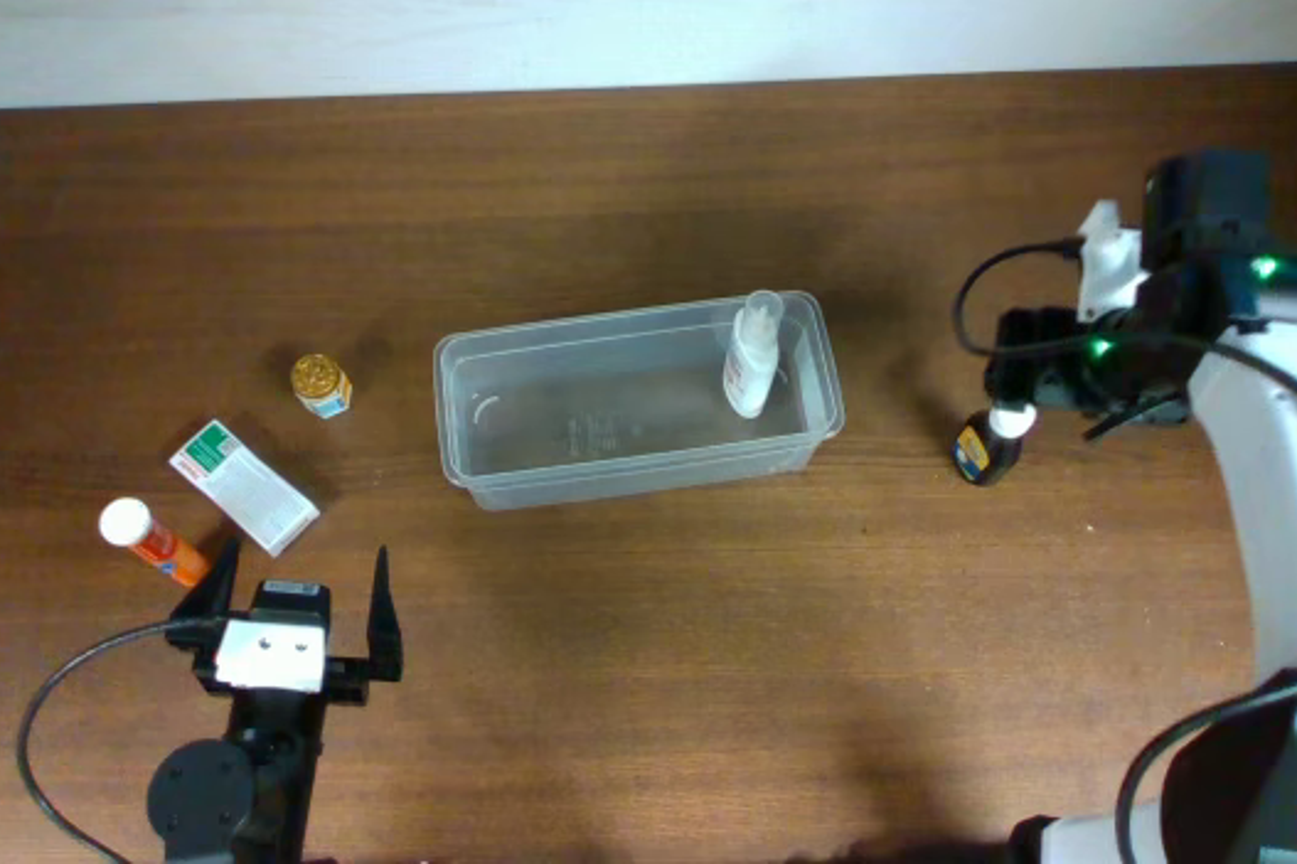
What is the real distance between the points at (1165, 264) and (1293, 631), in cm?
26.1
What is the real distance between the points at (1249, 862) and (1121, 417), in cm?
33.8
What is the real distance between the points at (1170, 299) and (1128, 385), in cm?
11.6
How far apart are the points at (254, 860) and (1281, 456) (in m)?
0.55
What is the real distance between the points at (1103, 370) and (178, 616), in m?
0.59
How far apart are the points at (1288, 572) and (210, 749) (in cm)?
52.7
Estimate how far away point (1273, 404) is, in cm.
50.1
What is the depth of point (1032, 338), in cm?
73.8
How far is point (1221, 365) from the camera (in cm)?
53.1
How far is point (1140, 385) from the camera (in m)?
0.66
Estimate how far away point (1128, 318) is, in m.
0.66
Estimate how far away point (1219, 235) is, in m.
0.60
